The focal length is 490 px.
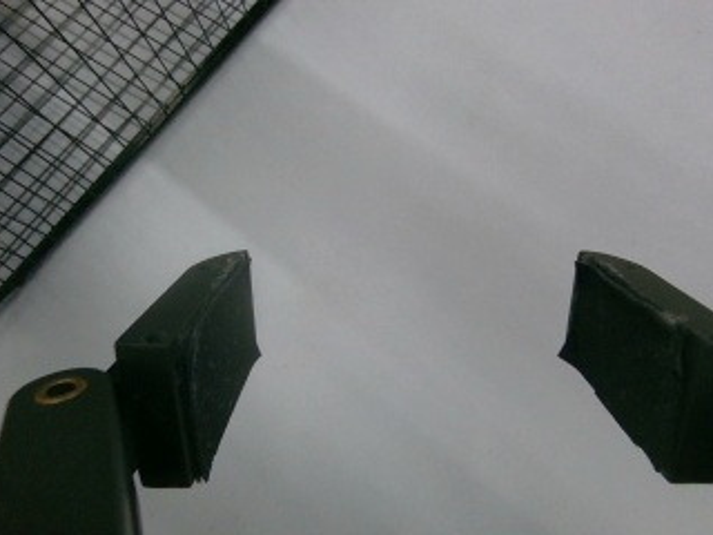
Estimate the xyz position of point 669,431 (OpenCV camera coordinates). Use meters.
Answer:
(0.046, 0.024, 0.069)

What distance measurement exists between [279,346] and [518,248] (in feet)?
0.371

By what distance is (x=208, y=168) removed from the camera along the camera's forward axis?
9.35 inches

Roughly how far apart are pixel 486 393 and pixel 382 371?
4.4 cm

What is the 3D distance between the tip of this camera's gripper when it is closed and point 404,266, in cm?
10.4

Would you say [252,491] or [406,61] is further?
[406,61]

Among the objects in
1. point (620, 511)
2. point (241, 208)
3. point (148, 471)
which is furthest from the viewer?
point (241, 208)

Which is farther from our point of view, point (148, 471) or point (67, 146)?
point (67, 146)

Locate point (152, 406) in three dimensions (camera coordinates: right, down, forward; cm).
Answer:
(-2.8, 1.9, 6.9)

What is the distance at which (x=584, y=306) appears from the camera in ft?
0.298

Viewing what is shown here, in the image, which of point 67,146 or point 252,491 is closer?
point 252,491

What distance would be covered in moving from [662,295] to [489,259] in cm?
13.8

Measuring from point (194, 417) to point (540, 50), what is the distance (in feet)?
0.801

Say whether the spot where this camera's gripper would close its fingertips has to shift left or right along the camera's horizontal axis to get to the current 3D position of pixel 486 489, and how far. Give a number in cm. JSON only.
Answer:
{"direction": "right", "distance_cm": 3.6}

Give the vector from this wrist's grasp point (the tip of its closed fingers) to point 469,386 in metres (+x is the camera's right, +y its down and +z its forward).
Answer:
(0.031, 0.043, 0.086)

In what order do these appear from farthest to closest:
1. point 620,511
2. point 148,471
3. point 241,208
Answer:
point 241,208 > point 620,511 > point 148,471

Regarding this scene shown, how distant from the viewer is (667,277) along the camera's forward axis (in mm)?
203

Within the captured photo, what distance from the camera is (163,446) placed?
0.231 ft

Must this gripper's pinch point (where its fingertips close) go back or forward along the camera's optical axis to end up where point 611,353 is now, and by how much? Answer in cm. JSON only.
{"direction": "back", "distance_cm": 2.9}

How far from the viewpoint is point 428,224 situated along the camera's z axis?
0.220m

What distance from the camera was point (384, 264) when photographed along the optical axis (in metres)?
0.216

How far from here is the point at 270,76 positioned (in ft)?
0.818

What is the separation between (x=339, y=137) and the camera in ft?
0.775

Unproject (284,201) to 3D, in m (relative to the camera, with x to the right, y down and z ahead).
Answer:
(-0.033, -0.031, 0.229)

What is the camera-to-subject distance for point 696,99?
22.5 cm

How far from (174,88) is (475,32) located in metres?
0.157

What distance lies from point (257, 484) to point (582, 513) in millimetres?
127
